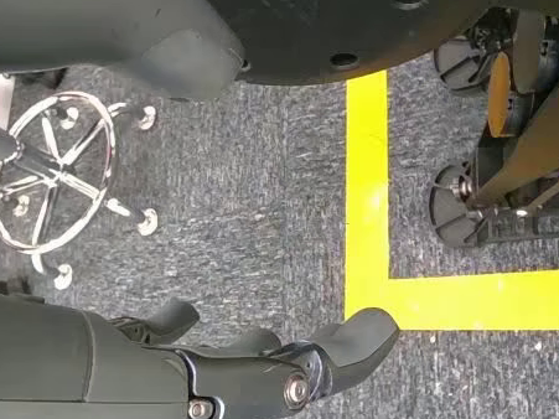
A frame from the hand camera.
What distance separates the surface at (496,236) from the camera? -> approximately 644 mm
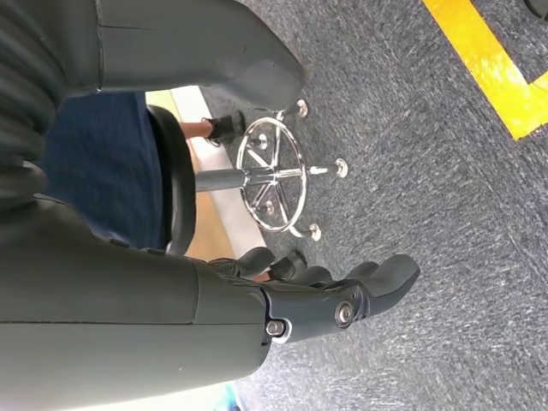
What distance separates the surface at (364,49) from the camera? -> approximately 837 mm
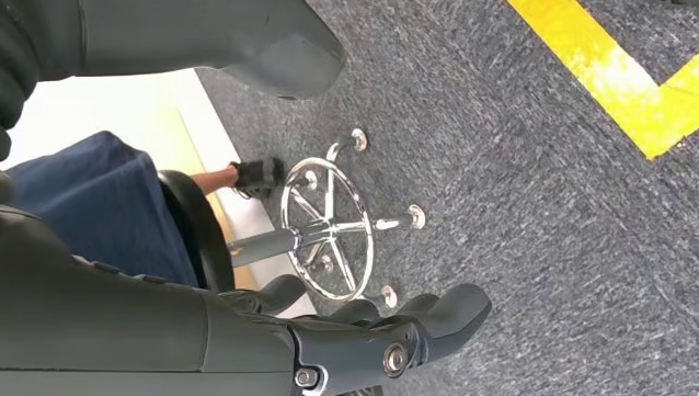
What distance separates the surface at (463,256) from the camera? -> approximately 939 mm
